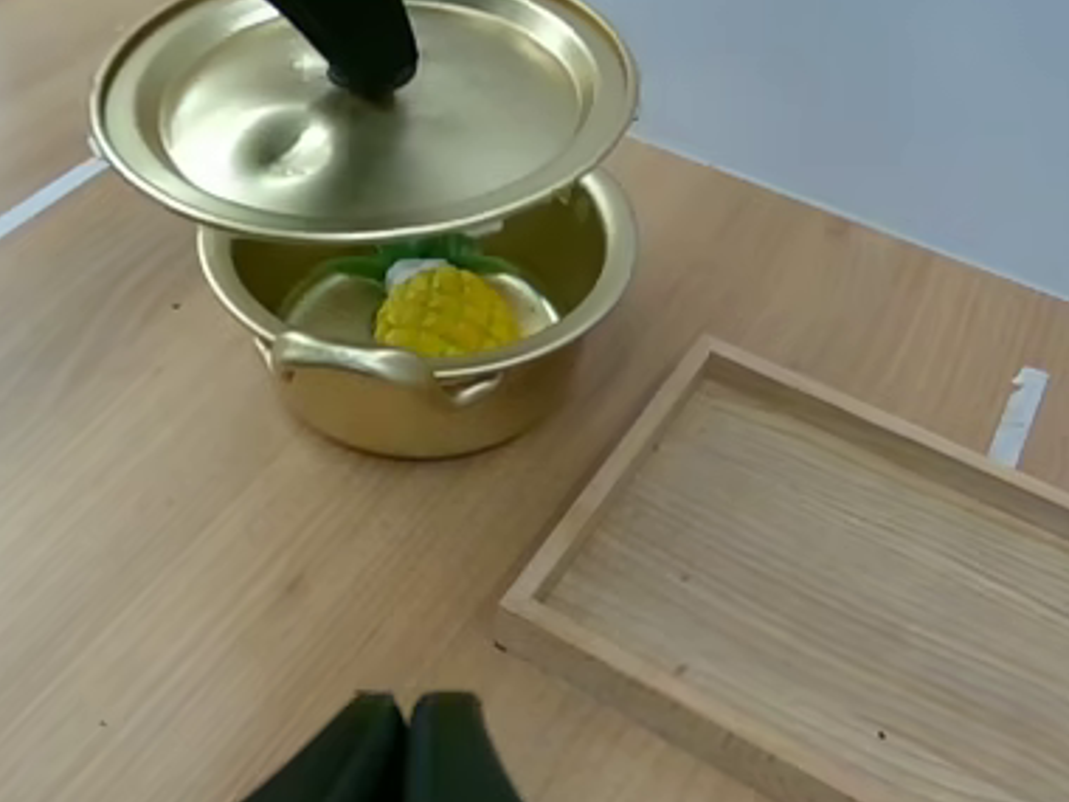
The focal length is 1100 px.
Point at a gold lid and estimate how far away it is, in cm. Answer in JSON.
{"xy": [220, 113], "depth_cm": 34.2}
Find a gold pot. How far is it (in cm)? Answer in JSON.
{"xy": [564, 251], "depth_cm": 46.0}
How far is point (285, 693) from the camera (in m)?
0.359
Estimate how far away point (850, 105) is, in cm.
51.5
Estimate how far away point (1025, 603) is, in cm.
38.9
